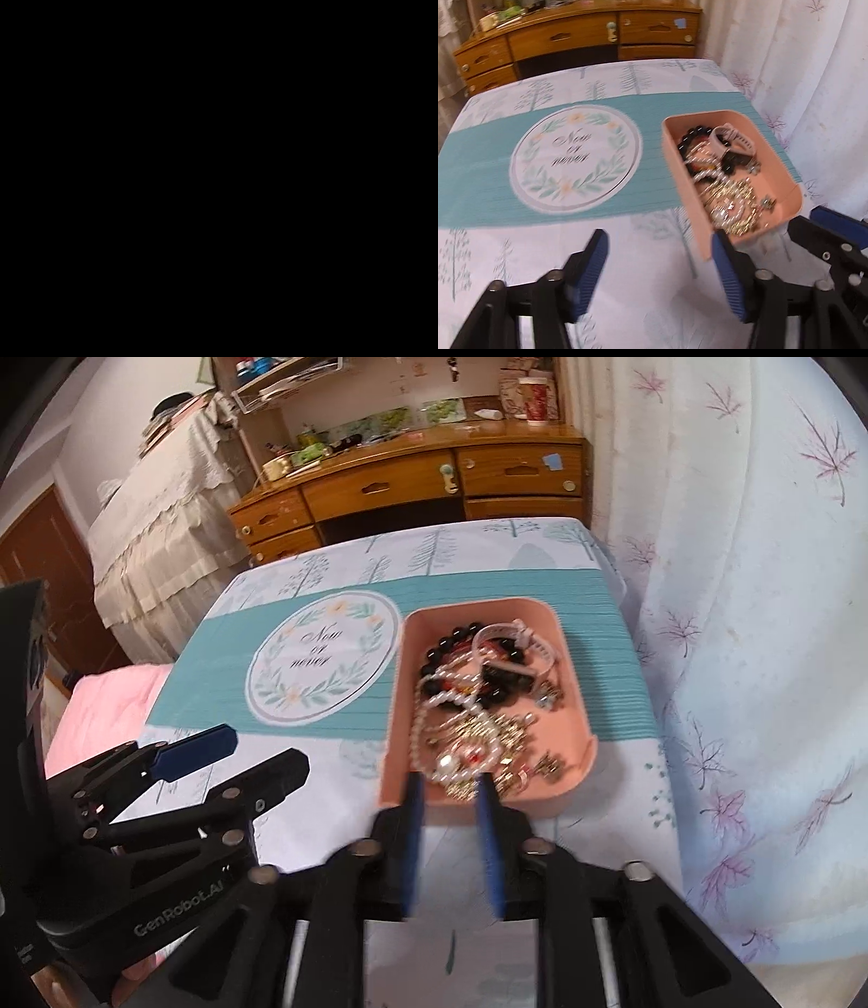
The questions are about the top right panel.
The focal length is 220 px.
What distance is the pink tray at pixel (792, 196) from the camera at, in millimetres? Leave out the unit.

224

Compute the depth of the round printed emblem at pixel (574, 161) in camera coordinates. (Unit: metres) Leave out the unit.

0.286

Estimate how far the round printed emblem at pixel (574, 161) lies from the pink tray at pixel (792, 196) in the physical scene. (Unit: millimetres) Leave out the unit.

291

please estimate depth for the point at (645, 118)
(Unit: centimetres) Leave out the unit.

34.3

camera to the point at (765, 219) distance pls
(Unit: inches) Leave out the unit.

9.4

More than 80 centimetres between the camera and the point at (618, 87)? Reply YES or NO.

NO

